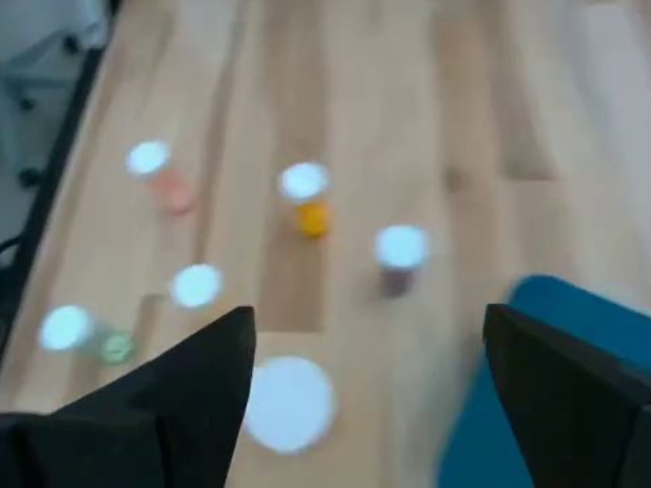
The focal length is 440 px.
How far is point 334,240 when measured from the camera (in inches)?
12.66

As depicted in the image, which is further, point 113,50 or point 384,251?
point 113,50

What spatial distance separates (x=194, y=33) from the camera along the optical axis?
1.431 feet

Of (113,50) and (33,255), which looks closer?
(33,255)

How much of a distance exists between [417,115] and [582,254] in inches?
6.40

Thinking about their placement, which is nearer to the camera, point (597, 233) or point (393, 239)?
point (393, 239)

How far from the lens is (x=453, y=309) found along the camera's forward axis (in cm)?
29.2

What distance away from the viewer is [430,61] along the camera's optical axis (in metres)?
0.390

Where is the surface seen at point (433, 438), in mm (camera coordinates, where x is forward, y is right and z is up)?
(260, 64, -115)

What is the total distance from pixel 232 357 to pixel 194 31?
434 millimetres

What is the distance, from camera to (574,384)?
0.069 m

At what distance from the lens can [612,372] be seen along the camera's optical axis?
6.9cm

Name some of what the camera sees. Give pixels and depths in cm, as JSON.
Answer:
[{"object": "bottle", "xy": [285, 400], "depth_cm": 21.5}]

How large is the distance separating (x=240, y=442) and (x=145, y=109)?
29.9 cm

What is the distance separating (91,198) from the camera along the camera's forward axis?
359mm

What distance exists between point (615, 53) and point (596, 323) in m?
0.267

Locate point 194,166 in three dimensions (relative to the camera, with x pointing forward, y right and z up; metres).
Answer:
(0.363, -0.109, 0.065)

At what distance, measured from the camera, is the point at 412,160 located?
0.346 metres
